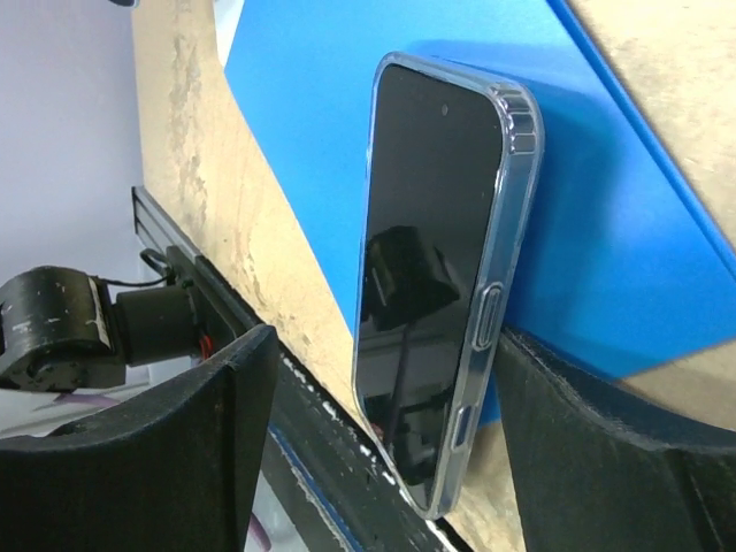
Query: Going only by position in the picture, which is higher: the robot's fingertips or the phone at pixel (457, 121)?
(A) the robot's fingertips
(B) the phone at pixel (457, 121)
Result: (B) the phone at pixel (457, 121)
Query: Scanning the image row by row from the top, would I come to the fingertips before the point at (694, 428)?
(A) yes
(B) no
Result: (A) yes
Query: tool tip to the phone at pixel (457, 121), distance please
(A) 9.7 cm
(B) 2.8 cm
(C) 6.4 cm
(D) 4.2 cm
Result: (C) 6.4 cm
